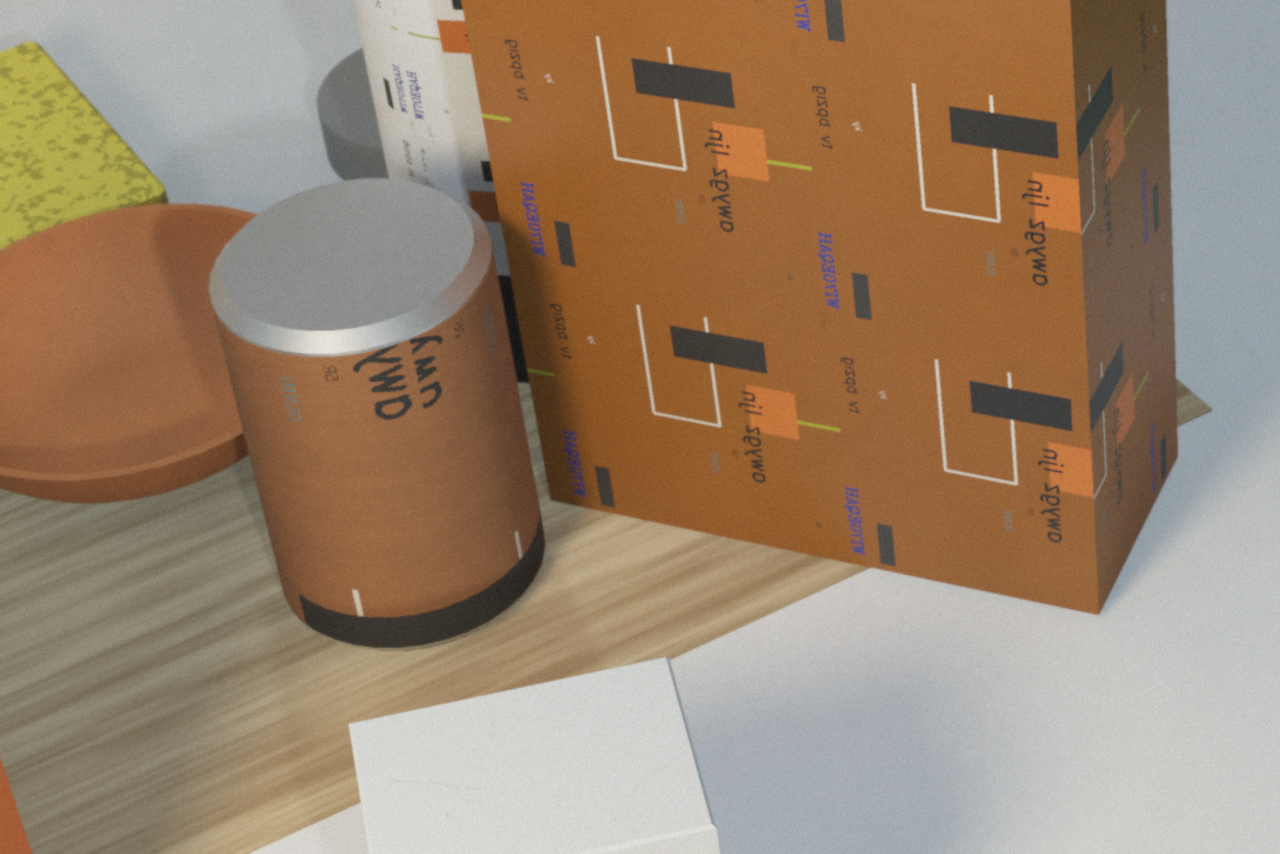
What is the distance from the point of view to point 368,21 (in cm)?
95.5

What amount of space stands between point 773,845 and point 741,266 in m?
0.15

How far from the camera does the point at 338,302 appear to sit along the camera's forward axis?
2.841 ft

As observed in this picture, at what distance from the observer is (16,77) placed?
1.13 metres

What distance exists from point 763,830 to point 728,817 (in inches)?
0.41

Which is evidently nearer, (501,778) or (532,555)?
(501,778)

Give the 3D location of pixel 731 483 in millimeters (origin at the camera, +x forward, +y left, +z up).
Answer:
(930, -25, -15)

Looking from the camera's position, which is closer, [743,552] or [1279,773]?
[1279,773]

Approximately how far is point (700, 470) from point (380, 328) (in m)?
0.12

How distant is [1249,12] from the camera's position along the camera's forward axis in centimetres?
111.8

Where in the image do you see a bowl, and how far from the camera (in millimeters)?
[116, 356], 1038 millimeters

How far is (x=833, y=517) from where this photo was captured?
922 mm

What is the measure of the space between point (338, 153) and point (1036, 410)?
31.6 centimetres

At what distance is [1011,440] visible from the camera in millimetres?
877

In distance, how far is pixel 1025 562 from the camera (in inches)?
35.51

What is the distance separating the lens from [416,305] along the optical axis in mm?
861

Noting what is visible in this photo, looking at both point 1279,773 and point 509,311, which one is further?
point 509,311

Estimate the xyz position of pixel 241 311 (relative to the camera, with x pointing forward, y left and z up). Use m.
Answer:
(0.868, 0.101, 0.029)
